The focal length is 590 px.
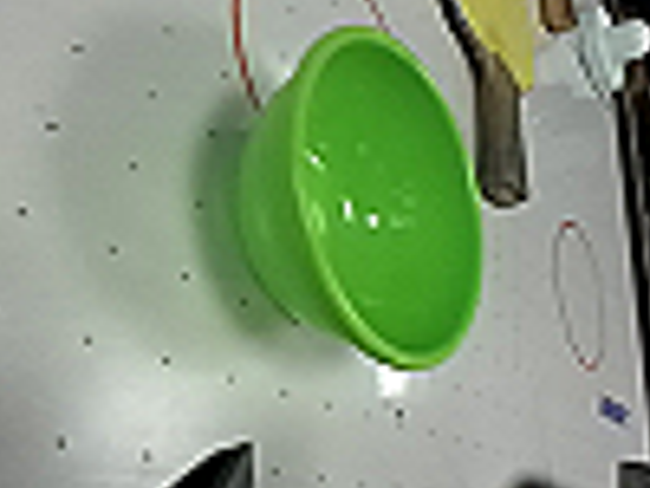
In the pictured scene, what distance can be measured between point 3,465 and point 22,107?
0.09 m

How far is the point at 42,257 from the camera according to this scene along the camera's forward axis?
0.15 metres

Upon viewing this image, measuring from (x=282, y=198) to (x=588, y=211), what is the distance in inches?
19.51

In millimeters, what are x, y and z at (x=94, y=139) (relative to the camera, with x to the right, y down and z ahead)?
(-66, -30, 169)

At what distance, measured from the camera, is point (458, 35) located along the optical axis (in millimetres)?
386

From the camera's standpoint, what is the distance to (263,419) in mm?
203

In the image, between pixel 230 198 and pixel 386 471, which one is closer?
pixel 230 198

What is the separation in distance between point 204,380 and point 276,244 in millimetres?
53

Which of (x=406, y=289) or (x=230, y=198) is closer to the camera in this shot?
(x=230, y=198)

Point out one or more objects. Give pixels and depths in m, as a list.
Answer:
- bowl (360, 191): 0.242 m

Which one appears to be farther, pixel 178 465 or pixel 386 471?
pixel 386 471

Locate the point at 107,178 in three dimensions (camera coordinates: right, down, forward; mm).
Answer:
(-62, -19, 170)

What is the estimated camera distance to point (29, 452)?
144mm

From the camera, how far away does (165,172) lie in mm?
187

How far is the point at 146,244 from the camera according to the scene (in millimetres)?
177

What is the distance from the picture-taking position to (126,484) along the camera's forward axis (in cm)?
16.2

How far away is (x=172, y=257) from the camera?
184 mm

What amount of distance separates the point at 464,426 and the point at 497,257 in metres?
0.12
